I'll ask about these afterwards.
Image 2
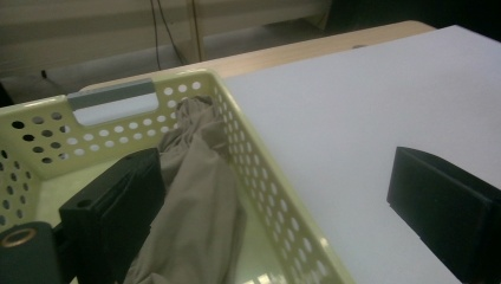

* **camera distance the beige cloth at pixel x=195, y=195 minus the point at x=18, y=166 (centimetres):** -4
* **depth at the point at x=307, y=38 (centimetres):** 188
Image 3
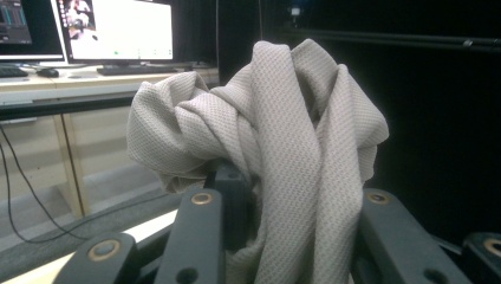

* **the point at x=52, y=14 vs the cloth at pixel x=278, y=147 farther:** point at x=52, y=14
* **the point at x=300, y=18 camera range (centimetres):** 126
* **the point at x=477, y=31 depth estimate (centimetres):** 79
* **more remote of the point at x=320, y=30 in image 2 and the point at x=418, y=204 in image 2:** point at x=320, y=30 in image 2
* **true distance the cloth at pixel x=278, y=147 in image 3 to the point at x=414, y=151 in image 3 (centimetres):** 108
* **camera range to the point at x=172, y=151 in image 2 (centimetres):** 24
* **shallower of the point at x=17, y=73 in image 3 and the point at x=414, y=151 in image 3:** point at x=414, y=151 in image 3
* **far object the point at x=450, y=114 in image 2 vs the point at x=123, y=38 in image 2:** point at x=123, y=38 in image 2
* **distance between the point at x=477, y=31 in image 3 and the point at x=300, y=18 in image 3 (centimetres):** 71
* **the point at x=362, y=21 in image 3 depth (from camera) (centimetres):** 103
